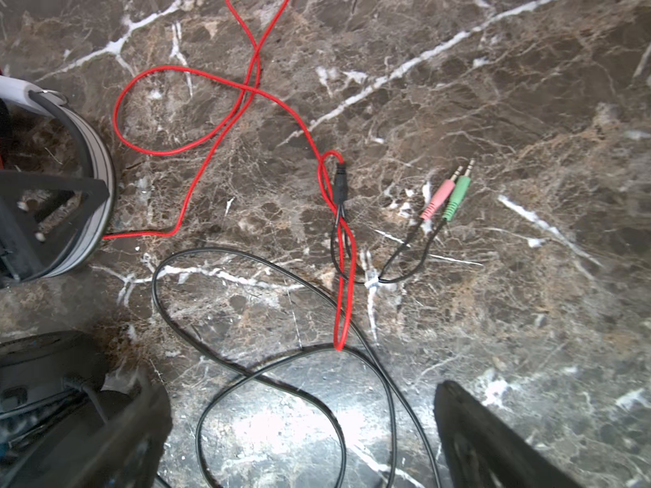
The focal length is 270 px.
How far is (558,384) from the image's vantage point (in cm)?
22.3

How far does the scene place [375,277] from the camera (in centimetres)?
23.4

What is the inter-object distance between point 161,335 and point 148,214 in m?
0.110

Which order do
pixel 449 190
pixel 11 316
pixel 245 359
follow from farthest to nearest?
pixel 11 316
pixel 245 359
pixel 449 190

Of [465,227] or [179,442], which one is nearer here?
[465,227]

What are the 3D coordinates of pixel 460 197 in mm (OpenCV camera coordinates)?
(104, -34, 221)

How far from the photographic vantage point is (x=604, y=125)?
220mm

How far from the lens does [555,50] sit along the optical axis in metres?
0.222

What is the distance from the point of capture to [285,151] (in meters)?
0.240

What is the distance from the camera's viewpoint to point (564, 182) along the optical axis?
8.73 inches

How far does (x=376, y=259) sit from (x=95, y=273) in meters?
0.275

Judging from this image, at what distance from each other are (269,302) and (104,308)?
0.171m

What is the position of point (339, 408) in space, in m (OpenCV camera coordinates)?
(0.011, 0.132, 0.237)

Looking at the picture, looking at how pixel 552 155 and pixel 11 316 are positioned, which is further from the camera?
pixel 11 316

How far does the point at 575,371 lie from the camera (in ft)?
0.728

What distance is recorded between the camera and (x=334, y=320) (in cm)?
23.7

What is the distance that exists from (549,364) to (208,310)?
0.280m

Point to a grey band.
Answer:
(104, 177)
